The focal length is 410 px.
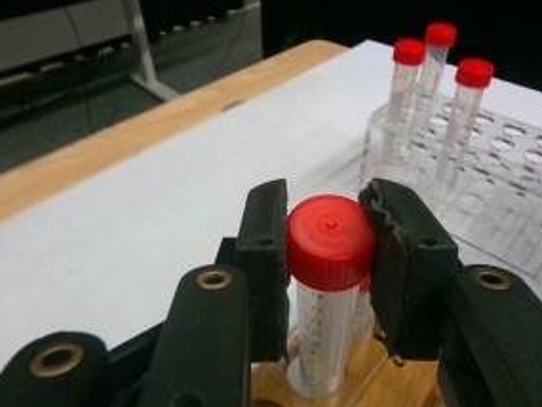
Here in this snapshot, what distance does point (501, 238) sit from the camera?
0.945 ft

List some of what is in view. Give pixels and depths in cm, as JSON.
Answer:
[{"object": "tube", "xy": [324, 324], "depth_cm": 9.8}]

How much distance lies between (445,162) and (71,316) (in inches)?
10.67

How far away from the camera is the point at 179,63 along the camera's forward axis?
2.02 meters

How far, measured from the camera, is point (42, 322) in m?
0.27

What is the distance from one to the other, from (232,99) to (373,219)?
0.46m

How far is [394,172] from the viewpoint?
329mm

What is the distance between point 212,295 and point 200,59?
2.13 meters

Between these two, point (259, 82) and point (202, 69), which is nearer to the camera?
point (259, 82)

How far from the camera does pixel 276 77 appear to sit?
0.57 metres

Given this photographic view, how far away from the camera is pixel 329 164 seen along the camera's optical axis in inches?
15.25

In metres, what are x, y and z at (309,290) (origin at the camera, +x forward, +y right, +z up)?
(0.094, 0.009, -0.020)

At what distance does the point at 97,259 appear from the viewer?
0.31m

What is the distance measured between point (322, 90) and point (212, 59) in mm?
1678

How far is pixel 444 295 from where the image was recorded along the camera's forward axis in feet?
0.24

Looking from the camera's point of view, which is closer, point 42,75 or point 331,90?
point 331,90

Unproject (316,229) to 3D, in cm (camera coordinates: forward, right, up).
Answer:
(9.3, 1.0, -0.6)

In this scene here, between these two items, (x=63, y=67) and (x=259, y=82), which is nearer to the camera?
(x=259, y=82)
